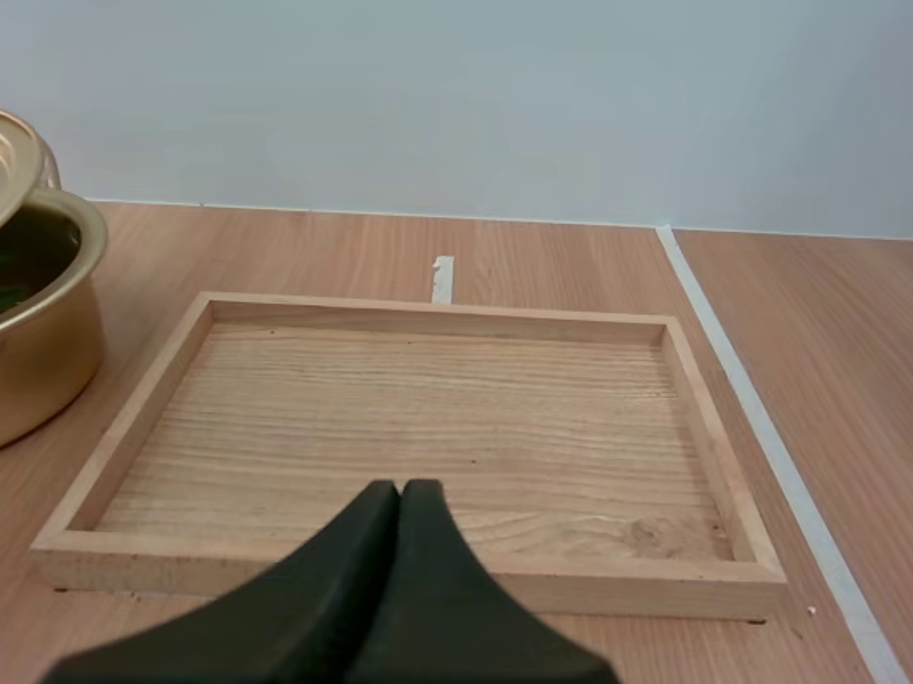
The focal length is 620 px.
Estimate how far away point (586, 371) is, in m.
0.321
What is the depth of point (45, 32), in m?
0.388
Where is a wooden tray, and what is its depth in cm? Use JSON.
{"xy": [571, 435], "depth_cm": 28.5}
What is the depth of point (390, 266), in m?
0.411
